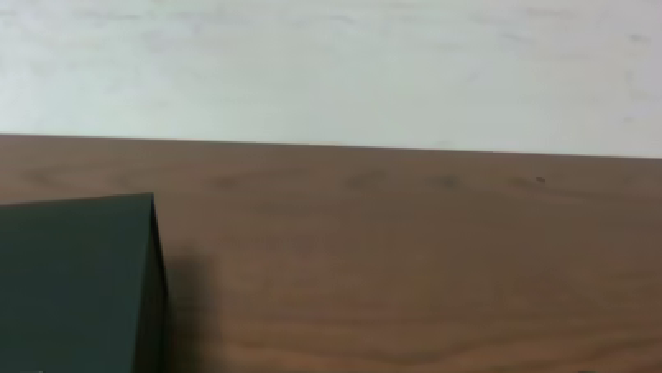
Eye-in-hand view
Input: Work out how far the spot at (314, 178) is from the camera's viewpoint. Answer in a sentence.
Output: The image puts the spot at (314, 178) at a depth of 543 millimeters.
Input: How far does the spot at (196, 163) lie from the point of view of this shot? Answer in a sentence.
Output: The spot at (196, 163) sits 566 millimeters from the camera.
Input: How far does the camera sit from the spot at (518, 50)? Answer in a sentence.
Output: The spot at (518, 50) is at a depth of 565 millimeters.
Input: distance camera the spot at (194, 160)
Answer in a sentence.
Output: Seen from the camera, the spot at (194, 160) lies at a depth of 571 millimeters.
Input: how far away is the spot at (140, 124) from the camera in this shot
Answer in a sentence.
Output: The estimated depth of the spot at (140, 124) from the camera is 617 millimeters.
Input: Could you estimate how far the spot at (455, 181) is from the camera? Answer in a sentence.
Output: Looking through the camera, the spot at (455, 181) is about 547 millimeters away.
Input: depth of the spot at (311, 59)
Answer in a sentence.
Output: The spot at (311, 59) lies at roughly 572 millimeters from the camera.
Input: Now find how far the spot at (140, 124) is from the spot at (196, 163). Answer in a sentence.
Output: The estimated distance from the spot at (140, 124) to the spot at (196, 163) is 105 millimeters.
